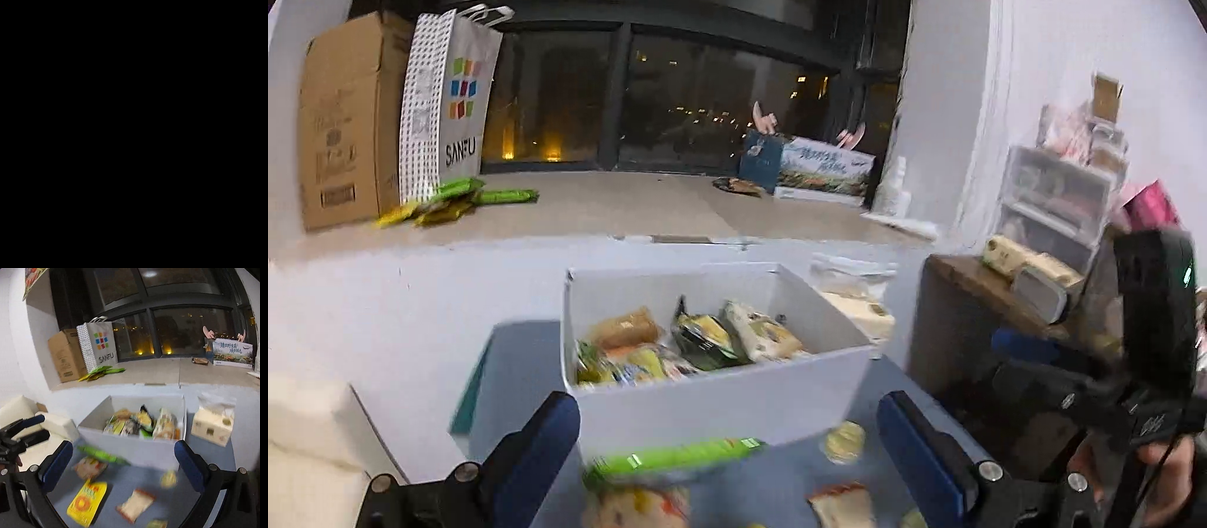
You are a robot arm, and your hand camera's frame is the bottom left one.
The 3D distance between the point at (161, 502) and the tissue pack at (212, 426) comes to 24.0cm.
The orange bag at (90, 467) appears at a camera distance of 30.0cm.
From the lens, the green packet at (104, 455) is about 28.1cm away.
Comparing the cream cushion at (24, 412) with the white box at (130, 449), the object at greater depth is the cream cushion.
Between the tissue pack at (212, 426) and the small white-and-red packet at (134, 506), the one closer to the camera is the small white-and-red packet.
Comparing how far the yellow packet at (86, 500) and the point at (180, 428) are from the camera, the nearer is the yellow packet at (86, 500).
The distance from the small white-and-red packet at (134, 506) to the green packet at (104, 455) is 15.0cm.
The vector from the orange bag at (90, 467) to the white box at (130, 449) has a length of 14.5cm.
